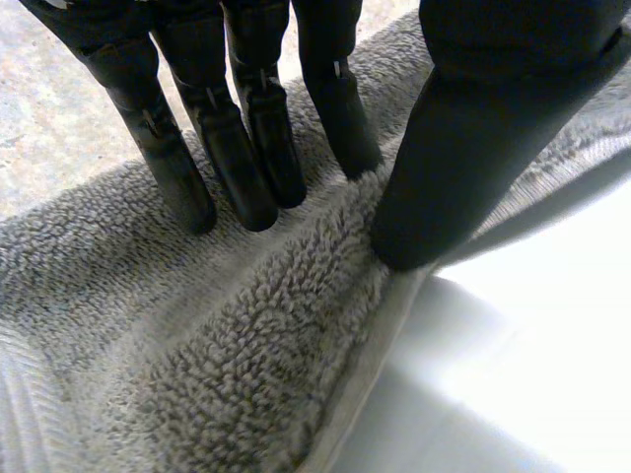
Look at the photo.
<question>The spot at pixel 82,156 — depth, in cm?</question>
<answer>around 49.6 centimeters</answer>
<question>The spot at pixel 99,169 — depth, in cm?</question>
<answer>around 50.9 centimeters</answer>
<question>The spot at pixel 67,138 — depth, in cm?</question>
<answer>around 48.6 centimeters</answer>
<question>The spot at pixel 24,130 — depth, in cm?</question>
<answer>around 46.0 centimeters</answer>
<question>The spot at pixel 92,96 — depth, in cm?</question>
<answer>around 49.6 centimeters</answer>
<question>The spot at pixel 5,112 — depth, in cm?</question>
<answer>around 44.9 centimeters</answer>
